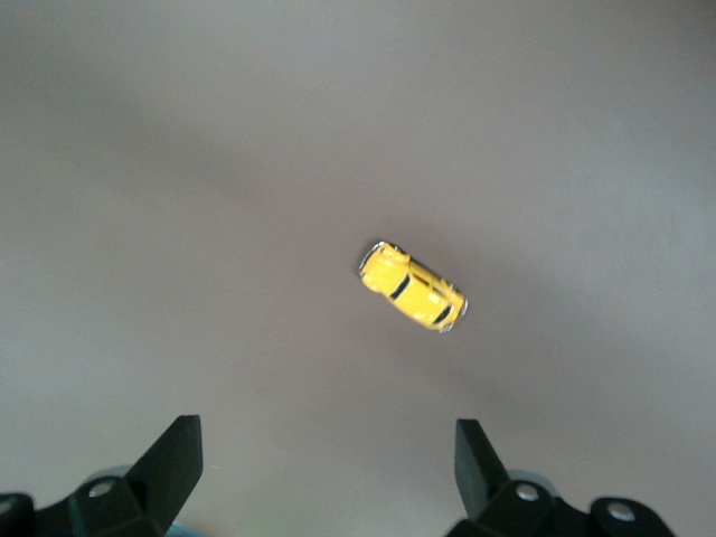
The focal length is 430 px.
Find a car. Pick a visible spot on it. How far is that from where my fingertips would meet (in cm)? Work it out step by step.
Where the fingertips would meet: pixel (332, 427), depth ≈ 16.4 cm
Car: pixel (411, 288), depth ≈ 40.5 cm
Ahead = object depth − fingertip depth = 40.5 − 16.4 = 24.1 cm
Right of the fingertips ≈ 5.8 cm
Down from the fingertips ≈ -4.3 cm
Straight-line distance = √(ahead² + right² + down²) = √(24.1² + 5.8² + (-4.3)²) = 25.2 cm
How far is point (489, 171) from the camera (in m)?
0.394
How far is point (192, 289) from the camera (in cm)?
46.0
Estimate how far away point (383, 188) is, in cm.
40.8
